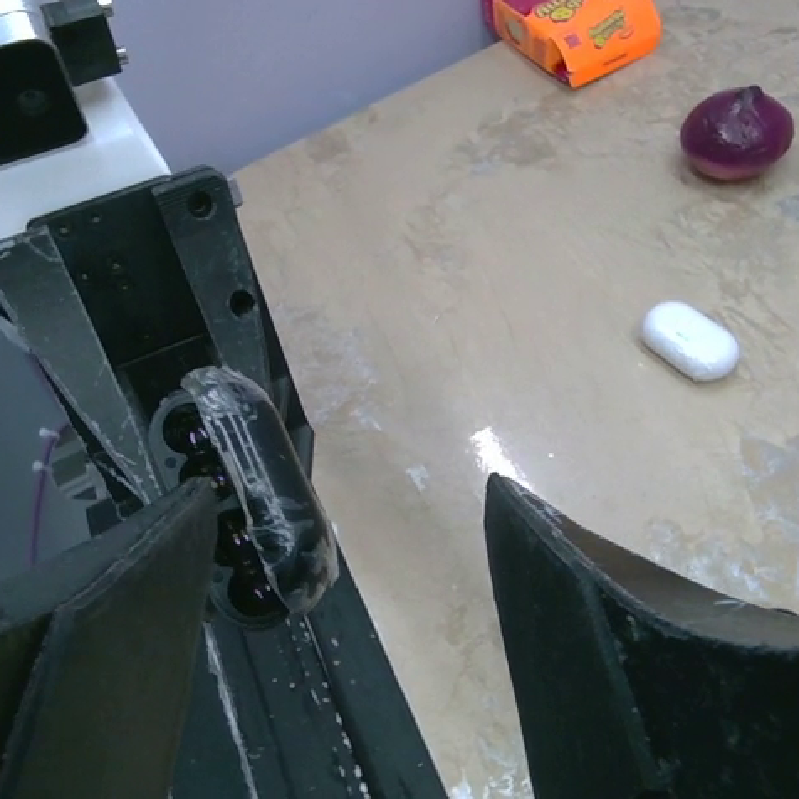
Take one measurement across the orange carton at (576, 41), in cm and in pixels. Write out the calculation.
Physical size ≈ 14.2 cm
Opposite edges: (506, 41), (657, 41)
Size in the image = 657 − 506 = 151 px
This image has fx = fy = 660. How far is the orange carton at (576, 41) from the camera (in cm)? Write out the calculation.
Distance = focal length × physical size ÷ size in the image = 660 × 14.2 ÷ 151 = 62.1 cm
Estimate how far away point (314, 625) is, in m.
0.426
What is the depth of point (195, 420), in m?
0.183
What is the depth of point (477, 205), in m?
0.573
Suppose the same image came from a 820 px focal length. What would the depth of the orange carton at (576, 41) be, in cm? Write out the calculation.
Distance = focal length × physical size ÷ size in the image = 820 × 14.2 ÷ 151 = 77.1 cm
